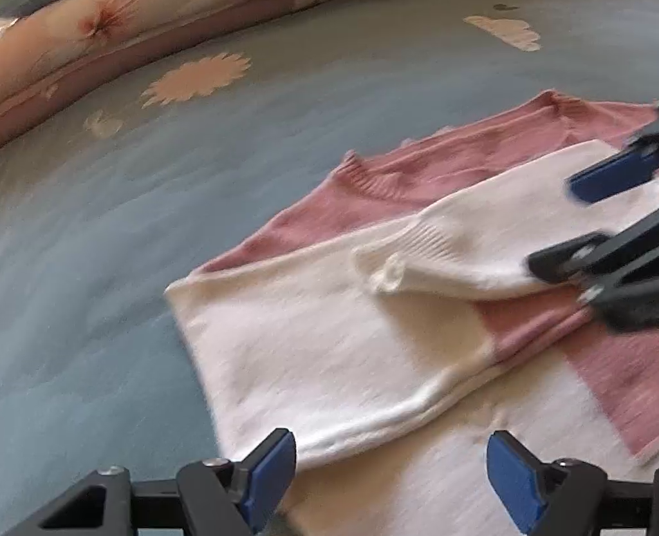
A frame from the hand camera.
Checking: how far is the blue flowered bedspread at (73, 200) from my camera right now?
43.7 cm
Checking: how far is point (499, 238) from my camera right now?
27.3 cm
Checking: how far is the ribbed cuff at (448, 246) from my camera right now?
27.7 cm
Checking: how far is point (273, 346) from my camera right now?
25.6 cm
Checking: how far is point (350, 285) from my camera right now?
27.6 cm
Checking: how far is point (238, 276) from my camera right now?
29.2 cm
